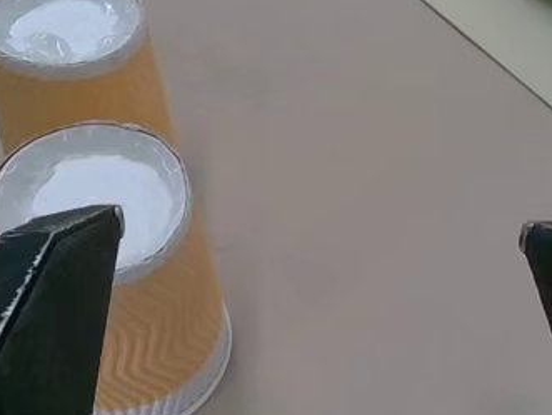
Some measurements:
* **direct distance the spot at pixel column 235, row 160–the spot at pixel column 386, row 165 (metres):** 0.069
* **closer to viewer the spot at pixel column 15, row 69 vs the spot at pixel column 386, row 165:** spot at pixel column 15, row 69
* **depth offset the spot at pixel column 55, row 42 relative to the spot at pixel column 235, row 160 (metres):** -0.092
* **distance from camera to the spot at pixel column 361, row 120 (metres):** 0.322
